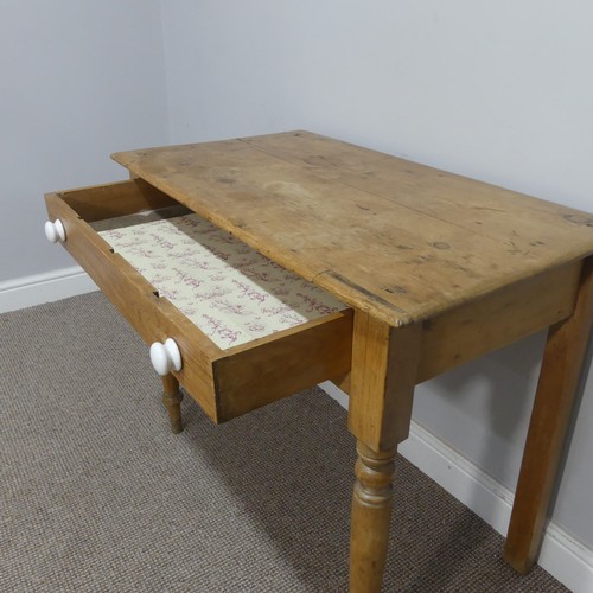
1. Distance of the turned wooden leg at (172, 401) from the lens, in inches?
111.3 in
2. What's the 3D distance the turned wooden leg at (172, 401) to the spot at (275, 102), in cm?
97.9 cm
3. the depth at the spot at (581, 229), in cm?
193.5 cm
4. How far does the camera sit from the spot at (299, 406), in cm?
303.3 cm
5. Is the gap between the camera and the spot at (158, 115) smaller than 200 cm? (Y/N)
N
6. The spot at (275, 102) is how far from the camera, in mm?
2965 mm
